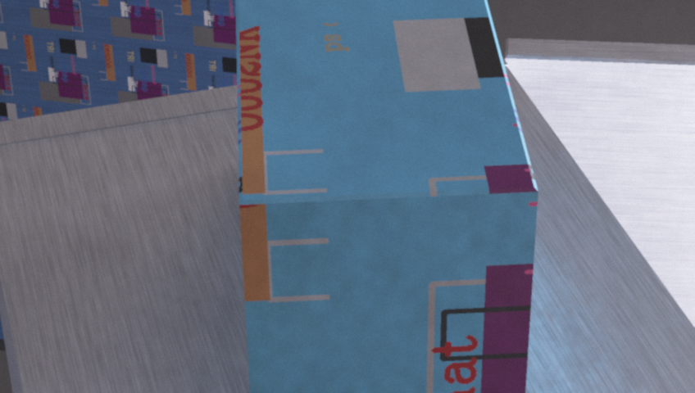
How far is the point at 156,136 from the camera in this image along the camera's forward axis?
1.907ft

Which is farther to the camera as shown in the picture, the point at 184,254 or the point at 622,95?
the point at 622,95

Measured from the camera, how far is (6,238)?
1.753 feet

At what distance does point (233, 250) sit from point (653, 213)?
0.649ft

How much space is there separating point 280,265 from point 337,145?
0.101 ft

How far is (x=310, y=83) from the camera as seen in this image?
0.42 metres

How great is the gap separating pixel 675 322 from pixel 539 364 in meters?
0.04

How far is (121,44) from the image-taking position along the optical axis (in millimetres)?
1048

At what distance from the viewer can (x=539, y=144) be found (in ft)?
1.89

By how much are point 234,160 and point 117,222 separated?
1.93 inches

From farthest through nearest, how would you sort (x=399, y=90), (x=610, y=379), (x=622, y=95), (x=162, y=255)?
(x=622, y=95)
(x=162, y=255)
(x=610, y=379)
(x=399, y=90)

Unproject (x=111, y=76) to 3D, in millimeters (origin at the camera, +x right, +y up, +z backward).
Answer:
(-145, 74, -1063)

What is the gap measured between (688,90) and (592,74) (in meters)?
0.04

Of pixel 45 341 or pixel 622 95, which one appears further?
pixel 622 95

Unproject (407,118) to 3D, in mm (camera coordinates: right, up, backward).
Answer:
(14, 18, -405)

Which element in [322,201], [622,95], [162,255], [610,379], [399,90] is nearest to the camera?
[322,201]

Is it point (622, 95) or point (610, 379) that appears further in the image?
point (622, 95)

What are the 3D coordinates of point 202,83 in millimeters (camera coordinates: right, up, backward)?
(-87, 69, -1049)

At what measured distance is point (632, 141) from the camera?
638mm

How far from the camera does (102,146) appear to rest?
1.892 feet

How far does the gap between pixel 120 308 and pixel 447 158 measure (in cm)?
15.0

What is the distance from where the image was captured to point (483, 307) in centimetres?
39.9

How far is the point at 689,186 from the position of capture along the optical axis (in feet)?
2.12
